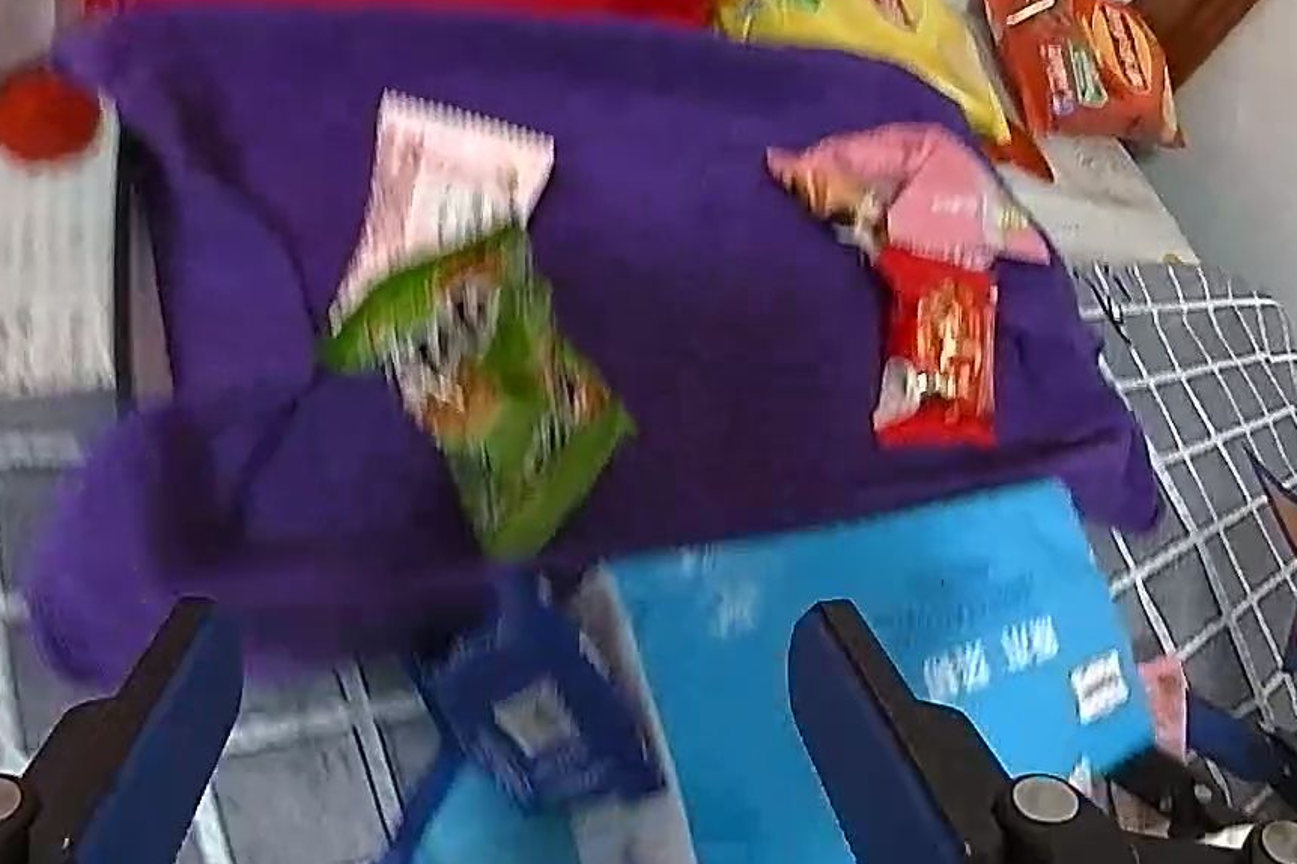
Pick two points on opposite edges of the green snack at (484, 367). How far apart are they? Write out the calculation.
Actual size ≈ 7.6 cm
Endpoints: (400, 269), (589, 488)
Apparent size = √((589 − 400)² + (488 − 269)²) = 289 px
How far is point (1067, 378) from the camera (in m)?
0.307
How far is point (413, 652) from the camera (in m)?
0.205
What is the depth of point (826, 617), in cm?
10.0
